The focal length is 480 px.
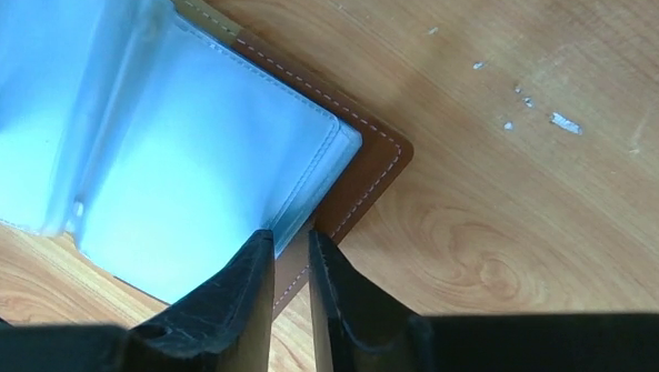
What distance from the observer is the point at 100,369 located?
0.032m

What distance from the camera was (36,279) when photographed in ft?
0.622

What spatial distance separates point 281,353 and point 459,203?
0.297 ft

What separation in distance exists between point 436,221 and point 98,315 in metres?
0.143

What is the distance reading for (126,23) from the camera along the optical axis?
12.6 centimetres

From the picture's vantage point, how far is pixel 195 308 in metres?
0.084

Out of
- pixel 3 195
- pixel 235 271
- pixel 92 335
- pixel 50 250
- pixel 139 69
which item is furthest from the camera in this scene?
pixel 50 250

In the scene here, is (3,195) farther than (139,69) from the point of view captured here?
Yes

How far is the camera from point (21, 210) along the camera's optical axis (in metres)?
0.156

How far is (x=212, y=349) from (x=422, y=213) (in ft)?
0.319

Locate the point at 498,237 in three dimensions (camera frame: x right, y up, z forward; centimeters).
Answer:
(4.9, -1.5, 14.2)

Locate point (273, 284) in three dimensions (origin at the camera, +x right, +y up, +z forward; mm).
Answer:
(-18, -31, 149)

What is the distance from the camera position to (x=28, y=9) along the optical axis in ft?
0.418

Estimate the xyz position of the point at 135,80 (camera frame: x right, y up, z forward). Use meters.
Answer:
(-0.056, 0.030, 0.133)

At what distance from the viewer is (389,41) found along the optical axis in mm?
123

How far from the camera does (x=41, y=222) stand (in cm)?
15.7

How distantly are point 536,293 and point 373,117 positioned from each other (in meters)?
0.074

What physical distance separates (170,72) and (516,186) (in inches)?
4.00

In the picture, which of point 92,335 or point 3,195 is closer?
point 92,335

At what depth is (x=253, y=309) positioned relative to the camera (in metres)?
0.092

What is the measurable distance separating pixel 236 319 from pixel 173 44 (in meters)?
0.084

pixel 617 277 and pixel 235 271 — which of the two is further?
pixel 617 277

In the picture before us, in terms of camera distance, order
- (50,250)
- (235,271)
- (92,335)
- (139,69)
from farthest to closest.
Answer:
(50,250), (139,69), (235,271), (92,335)
